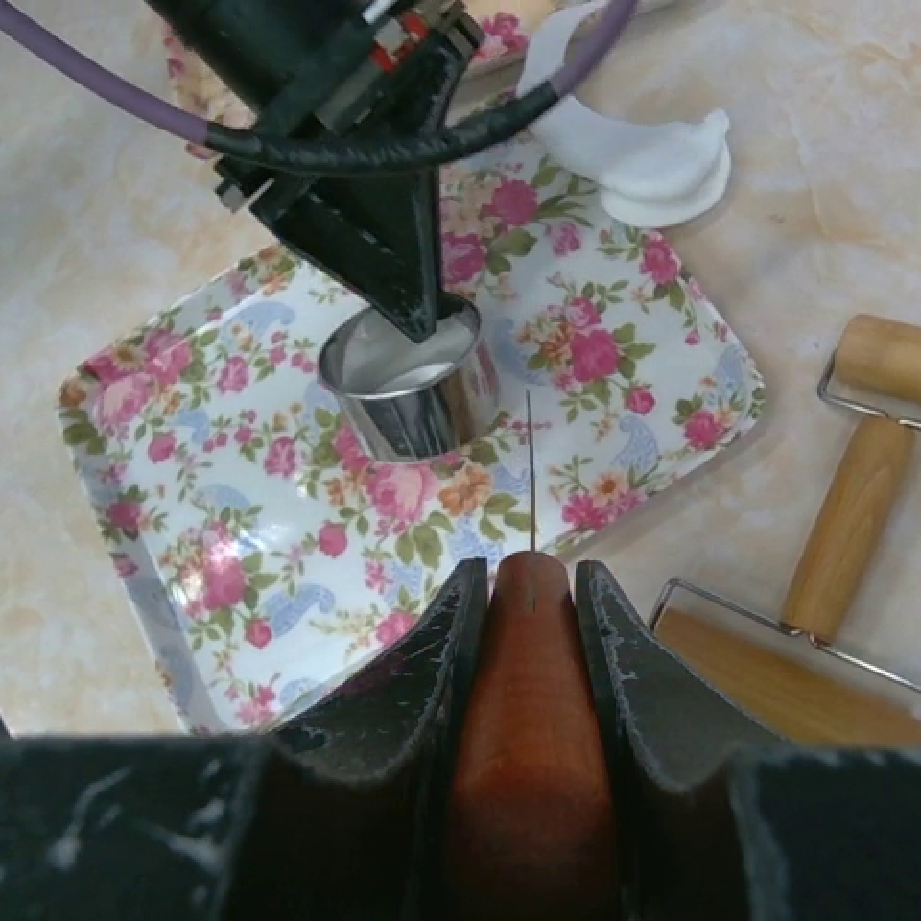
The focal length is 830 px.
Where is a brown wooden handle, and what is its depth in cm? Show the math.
Pixel: (868, 478)
Endpoints: (806, 633), (891, 421)
Apparent span = √((891 − 806)² + (633 − 421)²) = 228 px
Physical span ≈ 9.0 cm
Depth = focal length × physical span / apparent span = 830 × 9.0 / 228 = 32.8 cm
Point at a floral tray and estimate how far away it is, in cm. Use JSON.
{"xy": [286, 545], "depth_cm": 38.7}
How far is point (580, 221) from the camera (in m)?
0.401
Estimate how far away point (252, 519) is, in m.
0.393
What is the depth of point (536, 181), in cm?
41.1
